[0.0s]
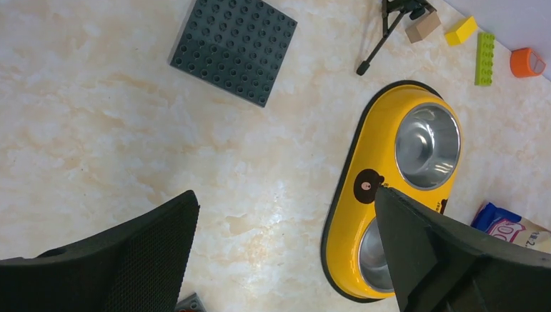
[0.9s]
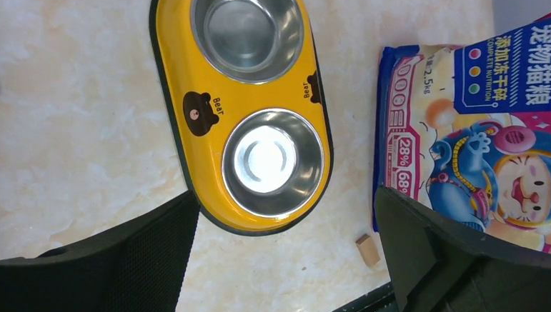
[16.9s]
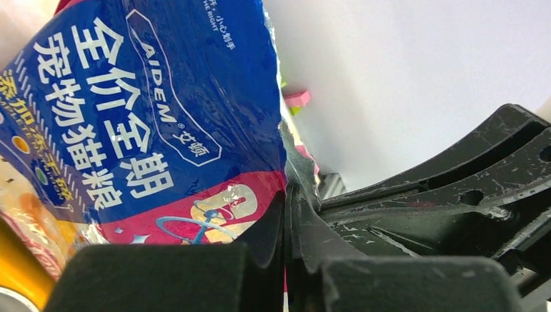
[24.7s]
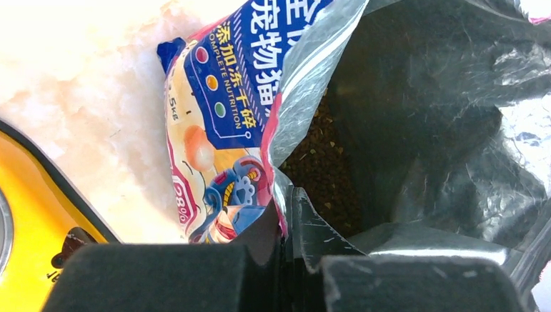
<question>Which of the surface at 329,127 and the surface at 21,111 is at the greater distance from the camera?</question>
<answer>surface at 329,127</answer>
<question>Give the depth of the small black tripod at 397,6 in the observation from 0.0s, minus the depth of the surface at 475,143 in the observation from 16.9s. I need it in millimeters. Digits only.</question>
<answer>287</answer>
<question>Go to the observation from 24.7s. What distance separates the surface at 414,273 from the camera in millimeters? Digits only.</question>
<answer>31</answer>
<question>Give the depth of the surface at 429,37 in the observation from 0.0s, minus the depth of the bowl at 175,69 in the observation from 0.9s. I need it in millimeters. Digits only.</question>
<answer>150</answer>
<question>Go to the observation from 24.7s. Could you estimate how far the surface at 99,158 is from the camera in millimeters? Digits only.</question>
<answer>304</answer>
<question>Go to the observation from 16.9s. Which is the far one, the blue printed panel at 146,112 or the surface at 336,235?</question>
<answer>blue printed panel at 146,112</answer>
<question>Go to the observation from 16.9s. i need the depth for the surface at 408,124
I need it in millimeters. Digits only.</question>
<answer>591</answer>
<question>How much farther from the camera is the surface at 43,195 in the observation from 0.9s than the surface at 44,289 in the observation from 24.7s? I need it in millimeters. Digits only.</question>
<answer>110</answer>
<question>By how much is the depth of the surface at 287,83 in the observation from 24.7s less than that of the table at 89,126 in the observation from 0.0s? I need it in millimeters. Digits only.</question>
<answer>252</answer>
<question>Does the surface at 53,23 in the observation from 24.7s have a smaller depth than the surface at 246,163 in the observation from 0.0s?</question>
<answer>yes</answer>
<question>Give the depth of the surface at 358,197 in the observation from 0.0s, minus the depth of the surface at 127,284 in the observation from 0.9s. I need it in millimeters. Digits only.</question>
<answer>371</answer>
